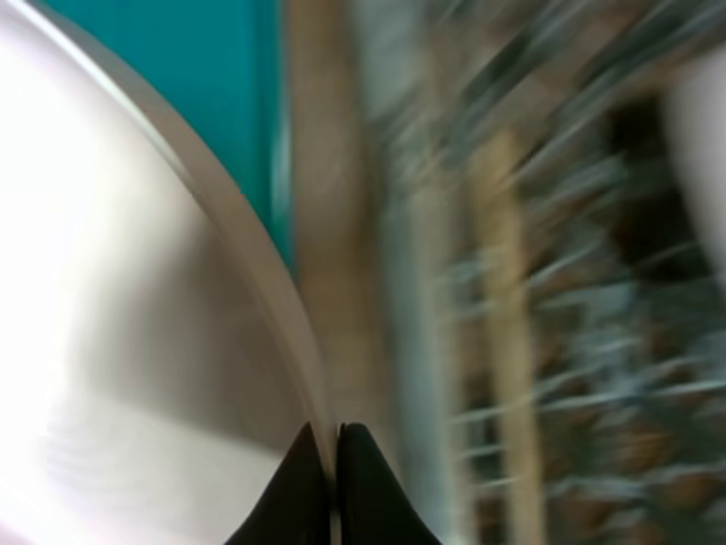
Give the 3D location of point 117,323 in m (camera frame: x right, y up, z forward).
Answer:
(-0.061, -0.013, 0.118)

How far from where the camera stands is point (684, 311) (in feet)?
0.801

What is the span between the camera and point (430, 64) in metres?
0.234

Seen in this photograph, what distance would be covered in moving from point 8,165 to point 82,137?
22mm

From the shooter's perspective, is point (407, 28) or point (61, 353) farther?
point (407, 28)

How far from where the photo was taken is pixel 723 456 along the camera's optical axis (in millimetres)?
253

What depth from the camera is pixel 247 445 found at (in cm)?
11.7

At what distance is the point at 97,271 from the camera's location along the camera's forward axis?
11.5cm

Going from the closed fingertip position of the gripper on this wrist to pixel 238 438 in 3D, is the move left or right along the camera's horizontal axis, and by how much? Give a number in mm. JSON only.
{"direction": "left", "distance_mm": 24}

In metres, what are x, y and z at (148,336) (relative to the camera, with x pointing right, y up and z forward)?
(-0.052, -0.016, 0.117)

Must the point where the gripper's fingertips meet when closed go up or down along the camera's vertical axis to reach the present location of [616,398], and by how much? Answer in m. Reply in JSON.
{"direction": "down", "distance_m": 0.028}

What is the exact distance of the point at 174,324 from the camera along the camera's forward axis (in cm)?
11.4

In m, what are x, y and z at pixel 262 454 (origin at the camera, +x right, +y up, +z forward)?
(-0.024, -0.044, 0.116)

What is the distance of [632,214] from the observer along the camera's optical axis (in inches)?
9.48

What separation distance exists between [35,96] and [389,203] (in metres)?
0.163

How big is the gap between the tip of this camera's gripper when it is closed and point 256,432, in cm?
2.8

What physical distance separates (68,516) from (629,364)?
0.242m

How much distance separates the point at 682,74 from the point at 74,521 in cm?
29.8

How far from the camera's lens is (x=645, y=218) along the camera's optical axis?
24.1 centimetres

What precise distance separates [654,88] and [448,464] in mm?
205

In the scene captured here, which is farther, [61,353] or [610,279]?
[610,279]

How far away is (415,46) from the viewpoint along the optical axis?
0.234 metres

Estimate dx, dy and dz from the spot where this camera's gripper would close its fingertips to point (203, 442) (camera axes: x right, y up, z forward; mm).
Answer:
(-34, -8, 25)
